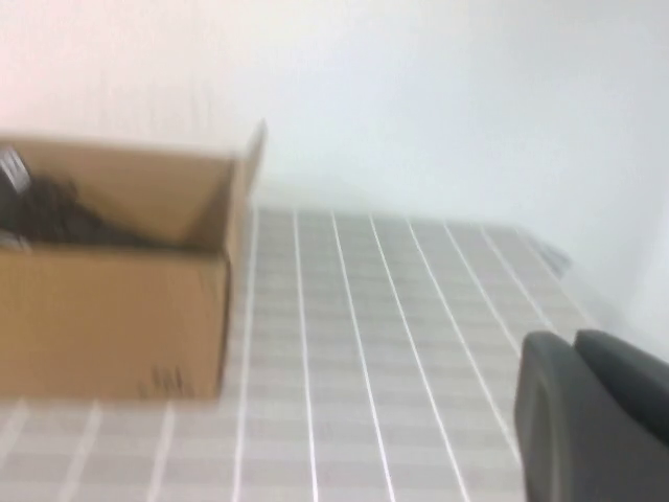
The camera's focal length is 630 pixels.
what is distance of the box at (115, 314) to the camera
I need it in inches. Format: JSON
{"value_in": 15.8}
What is the distance between the box at (115, 314) and the point at (370, 134), measured point to point in inches? Format: JSON
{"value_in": 14.6}
Which has the larger distance to the camera, the point at (370, 134) or the point at (30, 272)? Format: JSON
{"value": "point at (370, 134)"}
Say the depth of the point at (140, 290). I need it in inches. Format: JSON
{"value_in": 15.5}
What is the distance between the camera and the point at (589, 129) in inches? Format: JSON
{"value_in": 26.8}
Between the point at (423, 28) and the point at (262, 451), which is further from where the shot was taken? Format: JSON
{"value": "point at (423, 28)"}
Is the point at (526, 134) less than 20 in out from the lens? Format: JSON
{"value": false}
